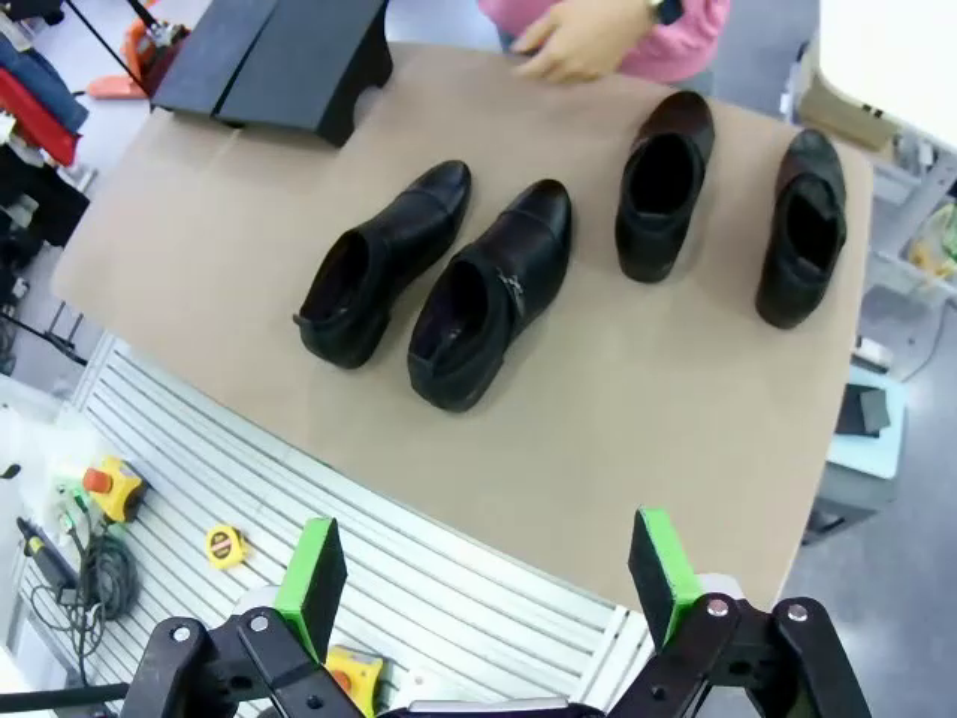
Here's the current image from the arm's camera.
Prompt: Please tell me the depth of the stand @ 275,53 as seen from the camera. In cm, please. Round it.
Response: Approx. 67 centimetres

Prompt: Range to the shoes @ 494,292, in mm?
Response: Approx. 473 millimetres

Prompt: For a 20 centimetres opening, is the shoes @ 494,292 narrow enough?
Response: Yep

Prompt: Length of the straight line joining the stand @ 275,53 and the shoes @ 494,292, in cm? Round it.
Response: Approx. 55 centimetres

